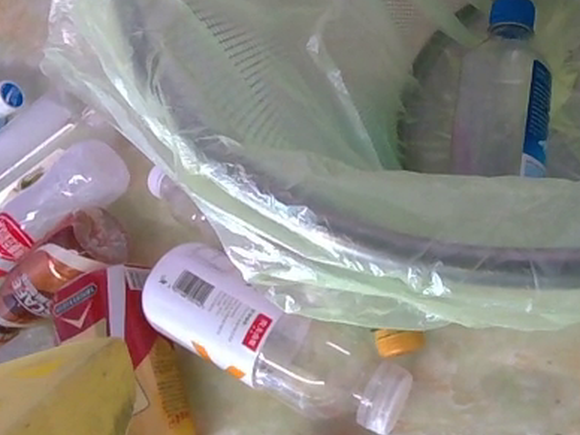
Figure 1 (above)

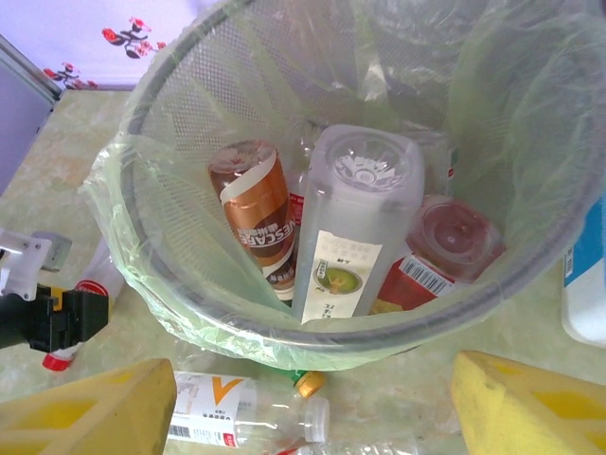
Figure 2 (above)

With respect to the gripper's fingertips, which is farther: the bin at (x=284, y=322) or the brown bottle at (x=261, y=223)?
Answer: the brown bottle
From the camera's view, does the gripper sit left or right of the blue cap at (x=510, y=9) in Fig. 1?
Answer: left
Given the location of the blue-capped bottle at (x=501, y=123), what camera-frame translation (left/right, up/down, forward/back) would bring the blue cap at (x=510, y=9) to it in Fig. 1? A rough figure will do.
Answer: 8 mm to the left; 79 mm down; 8 mm back
